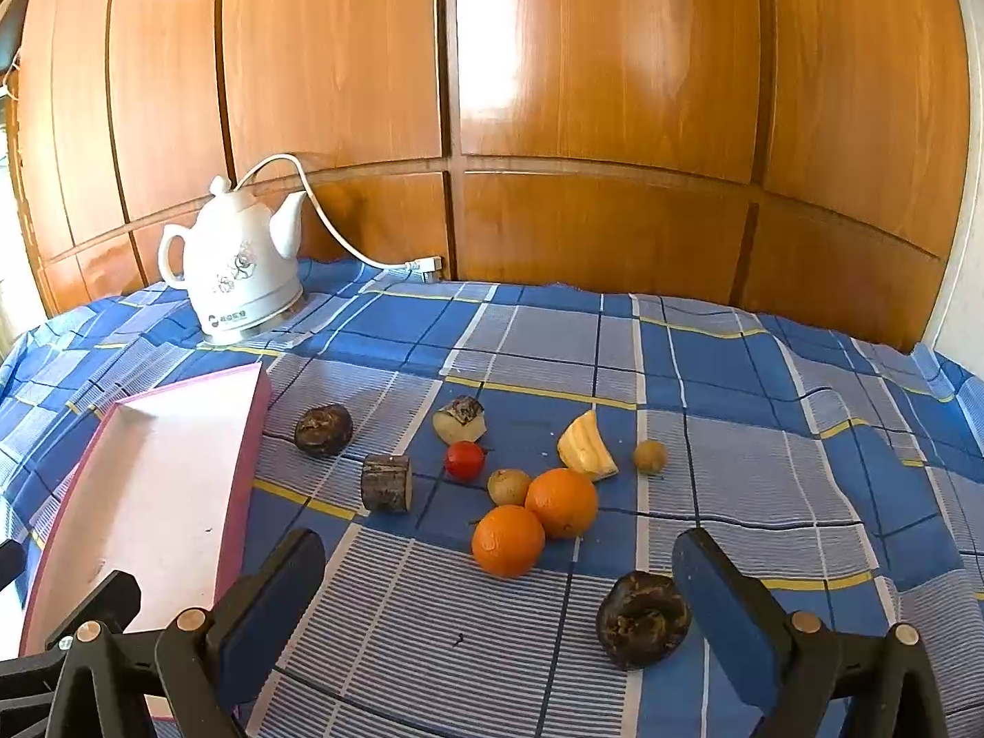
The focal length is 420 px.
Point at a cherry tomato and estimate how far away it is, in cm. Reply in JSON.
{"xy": [464, 459], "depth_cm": 26.7}
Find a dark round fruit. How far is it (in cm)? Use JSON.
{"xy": [643, 619], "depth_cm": 16.6}
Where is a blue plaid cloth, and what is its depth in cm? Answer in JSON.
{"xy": [781, 419], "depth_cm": 31.5}
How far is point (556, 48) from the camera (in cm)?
35.0
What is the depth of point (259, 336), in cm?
43.7
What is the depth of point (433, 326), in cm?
43.6
